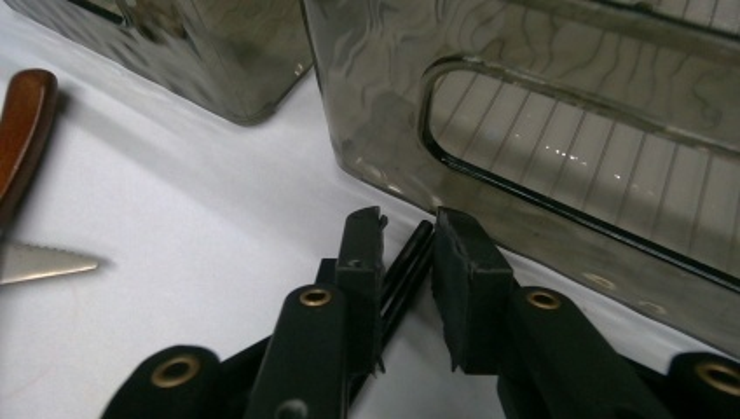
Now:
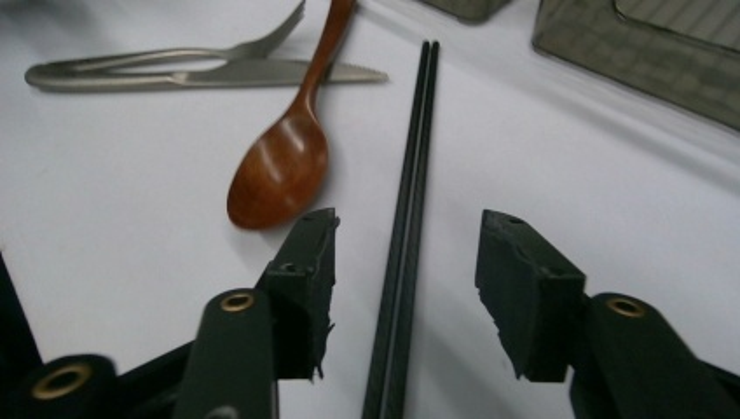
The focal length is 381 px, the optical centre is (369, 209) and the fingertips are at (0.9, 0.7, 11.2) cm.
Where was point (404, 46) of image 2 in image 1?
[142, 183]
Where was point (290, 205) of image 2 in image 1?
out of view
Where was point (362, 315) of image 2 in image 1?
out of view
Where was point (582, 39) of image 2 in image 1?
[399, 170]
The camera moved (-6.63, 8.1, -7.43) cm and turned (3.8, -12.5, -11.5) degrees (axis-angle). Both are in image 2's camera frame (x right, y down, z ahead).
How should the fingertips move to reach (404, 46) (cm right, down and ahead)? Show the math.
Match in image 1: (142, 183)
Lens distortion: small
With the camera's turn undone = (142, 183) rotated by (-3.8, 12.5, 11.5) degrees = (250, 177)
Shift in x = 250 - 404 = -154 px
Pixels from centre = 250 - 369 = -119 px
Depth = (focal length * move right - pixels from centre * move ahead) / shift = (381 * (-6.63) - (-119) * (-7.43)) / (-154) = (-2526.03 - 884.17) / (-154) = -3410.2 / (-154) = 22.1 cm
Right of the camera = (x - centre x) * depth / focal length = (404 - 369) * 22.1 / 381 = 2.0 cm
Down from the camera = (y - centre y) * depth / focal length = (46 - 209) * 22.1 / 381 = -9.5 cm
From the fingertips = (right, down, depth) - fingertips = (2.0, -9.5, 22.1) - (0.9, 0.7, 11.2) = (1.1, -10.2, 10.9) cm
Would closing now pinch that exact spot? no
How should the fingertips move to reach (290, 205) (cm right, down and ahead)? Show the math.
Match in image 1: out of view, so can't triangulate
Estimated depth ~ 15.8 cm
Right of the camera = (x - centre x) * depth / focal length = (290 - 369) * 15.8 / 381 = -3.3 cm
Down from the camera = (y - centre y) * depth / focal length = (205 - 209) * 15.8 / 381 = -0.2 cm
From the fingertips = (right, down, depth) - fingertips = (-3.3, -0.2, 15.8) - (0.9, 0.7, 11.2) = (-4.2, -0.9, 4.6) cm
Would closing now pinch that exact spot? no
